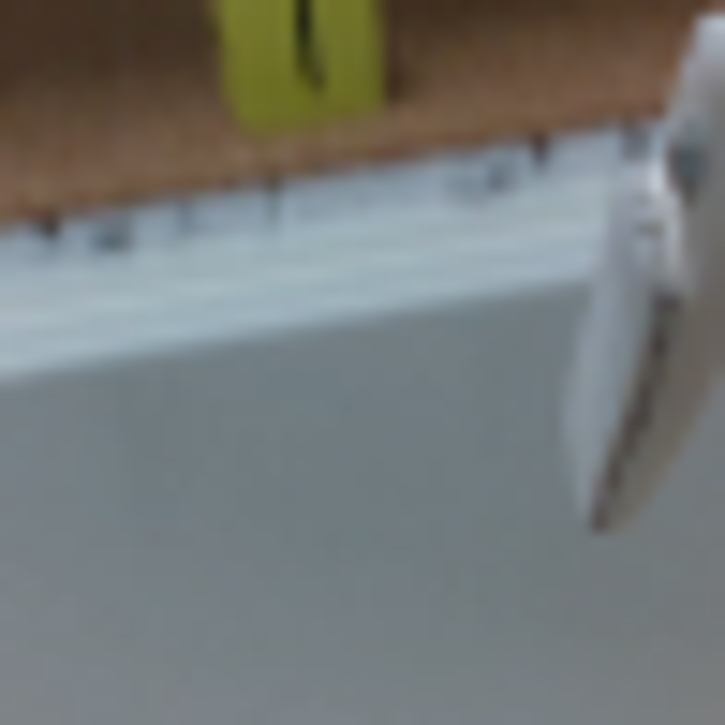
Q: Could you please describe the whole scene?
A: A smooth grey surface fills most of the lower part of this blurry image, and a pale, slightly tilted strip with dark marks runs along its upper edge. Above the strip is a brown surface, where part of a yellow-green object is visible. A whitish, tapered part, probably a finger of the gripper, extends into view at the right.
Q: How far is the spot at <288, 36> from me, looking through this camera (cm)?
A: roughly 35 centimeters
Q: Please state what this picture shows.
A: The picture is a blurry close view of a plain grey surface bordered by a pale strip with dark marks, with a brown area and part of a yellow-green object above it and a whitish gripper-like part at the right.
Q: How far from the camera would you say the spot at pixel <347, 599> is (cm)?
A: roughly 32 centimeters
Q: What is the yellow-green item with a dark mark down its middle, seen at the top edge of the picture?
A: An unidentified yellow-green object, only partly visible
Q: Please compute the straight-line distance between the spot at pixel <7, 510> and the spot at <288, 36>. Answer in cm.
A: roughly 12 centimeters
